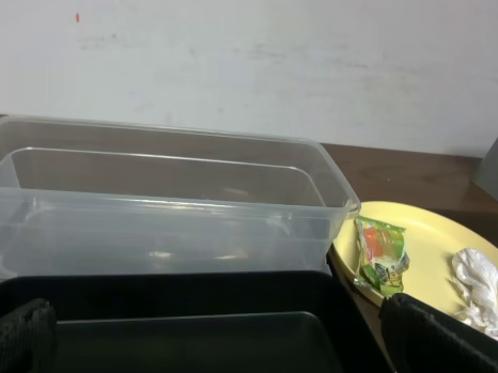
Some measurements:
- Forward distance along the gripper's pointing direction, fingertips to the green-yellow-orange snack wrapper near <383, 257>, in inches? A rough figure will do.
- Still 9 inches.
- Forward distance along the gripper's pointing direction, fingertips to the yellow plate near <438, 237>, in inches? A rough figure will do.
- Still 10 inches.
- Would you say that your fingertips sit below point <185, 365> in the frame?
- No.
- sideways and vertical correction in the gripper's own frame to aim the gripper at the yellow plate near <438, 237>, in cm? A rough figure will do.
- It's 26 centimetres right and 15 centimetres down.
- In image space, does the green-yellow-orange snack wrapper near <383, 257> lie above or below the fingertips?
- In the frame, the green-yellow-orange snack wrapper near <383, 257> is above the fingertips.
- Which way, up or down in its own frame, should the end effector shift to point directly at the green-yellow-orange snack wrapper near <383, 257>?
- It's down.
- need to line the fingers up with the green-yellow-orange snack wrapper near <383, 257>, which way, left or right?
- Right!
